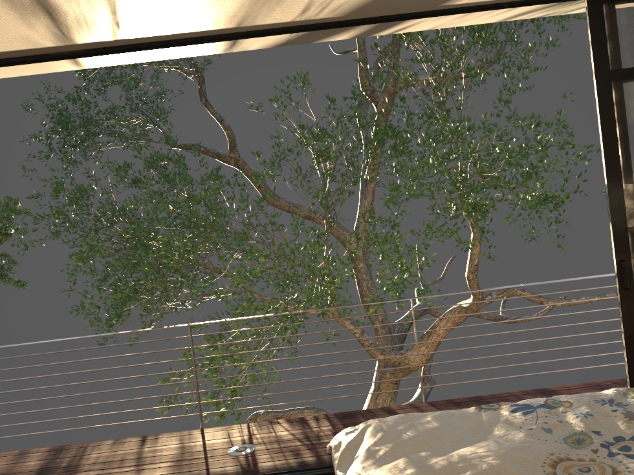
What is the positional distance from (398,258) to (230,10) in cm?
492

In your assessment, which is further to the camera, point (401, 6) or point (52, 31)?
point (401, 6)

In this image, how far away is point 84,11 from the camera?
2.40 m

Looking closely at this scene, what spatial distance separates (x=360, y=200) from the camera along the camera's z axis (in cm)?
1242

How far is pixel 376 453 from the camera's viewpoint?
1.96 m

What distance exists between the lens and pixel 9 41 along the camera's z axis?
284cm

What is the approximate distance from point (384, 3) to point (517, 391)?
2.85m

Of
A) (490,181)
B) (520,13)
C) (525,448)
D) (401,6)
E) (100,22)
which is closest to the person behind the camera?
(525,448)

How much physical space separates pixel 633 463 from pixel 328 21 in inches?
98.8

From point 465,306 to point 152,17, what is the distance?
8.57 meters

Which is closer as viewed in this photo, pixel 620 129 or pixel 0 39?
pixel 0 39

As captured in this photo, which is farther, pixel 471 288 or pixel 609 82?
pixel 471 288

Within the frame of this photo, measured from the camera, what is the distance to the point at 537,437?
184 centimetres

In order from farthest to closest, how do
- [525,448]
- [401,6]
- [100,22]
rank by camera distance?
[401,6] > [100,22] > [525,448]

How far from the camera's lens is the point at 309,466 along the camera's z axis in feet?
10.9

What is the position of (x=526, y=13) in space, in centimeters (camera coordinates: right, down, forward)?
(134, -144, 356)

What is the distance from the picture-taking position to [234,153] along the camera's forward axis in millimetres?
11331

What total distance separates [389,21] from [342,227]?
9.15 meters

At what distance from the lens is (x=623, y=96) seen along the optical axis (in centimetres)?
303

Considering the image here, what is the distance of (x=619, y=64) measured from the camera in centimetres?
303

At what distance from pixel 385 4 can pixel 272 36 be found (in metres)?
0.85

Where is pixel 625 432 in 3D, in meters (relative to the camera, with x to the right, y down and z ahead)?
(1.02, 0.64, 1.82)

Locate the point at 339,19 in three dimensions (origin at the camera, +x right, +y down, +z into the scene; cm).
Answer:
(12, -118, 309)
